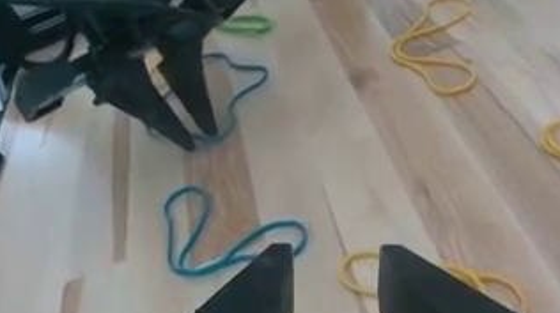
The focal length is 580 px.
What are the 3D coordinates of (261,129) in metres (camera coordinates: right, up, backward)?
(-0.013, 0.019, -0.418)

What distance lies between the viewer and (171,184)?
40.6 cm

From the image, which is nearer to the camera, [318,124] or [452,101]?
[452,101]

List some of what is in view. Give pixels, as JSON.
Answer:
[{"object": "teal band", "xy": [227, 92]}]

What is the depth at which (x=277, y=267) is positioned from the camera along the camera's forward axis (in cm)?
9.3

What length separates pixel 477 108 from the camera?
0.362 metres

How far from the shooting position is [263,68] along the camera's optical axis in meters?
0.478

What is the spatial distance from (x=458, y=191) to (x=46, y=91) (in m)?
0.252

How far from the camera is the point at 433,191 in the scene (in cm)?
32.5

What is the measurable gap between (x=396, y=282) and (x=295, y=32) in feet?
1.411

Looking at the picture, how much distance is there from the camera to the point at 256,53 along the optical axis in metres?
0.499

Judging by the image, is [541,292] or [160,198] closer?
[541,292]

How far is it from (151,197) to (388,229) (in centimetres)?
17.3

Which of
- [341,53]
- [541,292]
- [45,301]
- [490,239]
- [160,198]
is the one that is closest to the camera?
[541,292]

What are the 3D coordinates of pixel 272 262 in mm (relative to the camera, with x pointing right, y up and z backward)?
(-1, -18, -95)

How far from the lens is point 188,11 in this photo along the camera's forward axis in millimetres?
406

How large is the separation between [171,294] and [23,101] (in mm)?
151

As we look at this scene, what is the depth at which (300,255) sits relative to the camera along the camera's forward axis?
12.72 inches
